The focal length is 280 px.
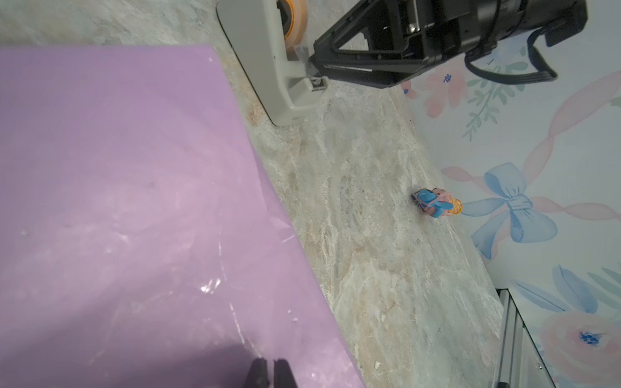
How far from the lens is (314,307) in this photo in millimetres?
110

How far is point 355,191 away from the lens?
0.324m

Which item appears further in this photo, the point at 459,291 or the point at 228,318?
the point at 459,291

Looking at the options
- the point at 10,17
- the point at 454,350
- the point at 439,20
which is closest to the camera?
the point at 10,17

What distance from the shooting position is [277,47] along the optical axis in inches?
9.36

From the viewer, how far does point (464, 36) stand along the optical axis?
0.694 ft

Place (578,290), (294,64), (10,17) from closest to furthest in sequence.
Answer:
(10,17) < (294,64) < (578,290)

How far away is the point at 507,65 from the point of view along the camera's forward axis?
0.513 m

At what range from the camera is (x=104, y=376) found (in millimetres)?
59

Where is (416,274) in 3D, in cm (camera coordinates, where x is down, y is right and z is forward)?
(9.6, 13.0, 36.3)

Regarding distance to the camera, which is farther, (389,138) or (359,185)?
(389,138)

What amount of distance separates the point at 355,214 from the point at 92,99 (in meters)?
0.268

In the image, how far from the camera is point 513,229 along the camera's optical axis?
1.855 feet

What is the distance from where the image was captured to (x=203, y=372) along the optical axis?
7.5 centimetres

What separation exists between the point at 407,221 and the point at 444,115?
279mm

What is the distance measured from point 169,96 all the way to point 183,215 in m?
0.034

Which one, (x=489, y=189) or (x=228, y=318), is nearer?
(x=228, y=318)

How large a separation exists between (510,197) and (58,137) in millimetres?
645

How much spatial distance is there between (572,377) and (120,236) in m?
0.825

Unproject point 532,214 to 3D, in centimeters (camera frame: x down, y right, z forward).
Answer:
(3.7, 38.2, 54.5)

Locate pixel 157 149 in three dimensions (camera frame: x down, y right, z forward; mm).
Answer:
(-12, -43, 73)

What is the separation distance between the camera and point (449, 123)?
1.886 ft

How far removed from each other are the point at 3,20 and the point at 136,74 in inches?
5.44
